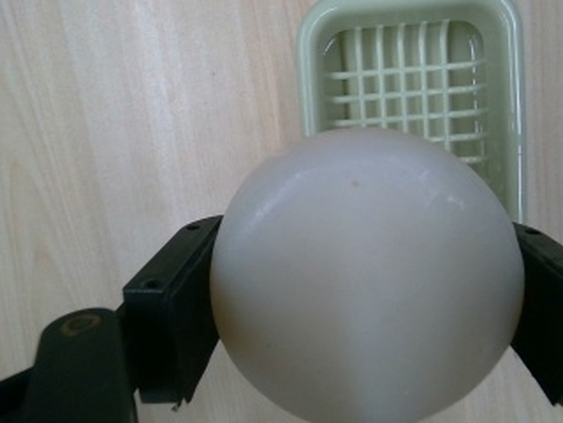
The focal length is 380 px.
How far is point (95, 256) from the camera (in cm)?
18.6
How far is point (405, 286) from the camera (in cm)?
7.1
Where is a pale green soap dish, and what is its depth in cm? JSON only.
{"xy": [410, 64], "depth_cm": 15.5}
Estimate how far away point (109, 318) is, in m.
0.07
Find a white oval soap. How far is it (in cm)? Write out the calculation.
Position in the image: (366, 286)
Opposite edges: (212, 275), (523, 275)
Apparent span = 523 − 212 = 311 px
Physical span ≈ 6.3 cm
Depth = focal length × physical span / apparent span = 380 × 6.3 / 311 = 7.7 cm
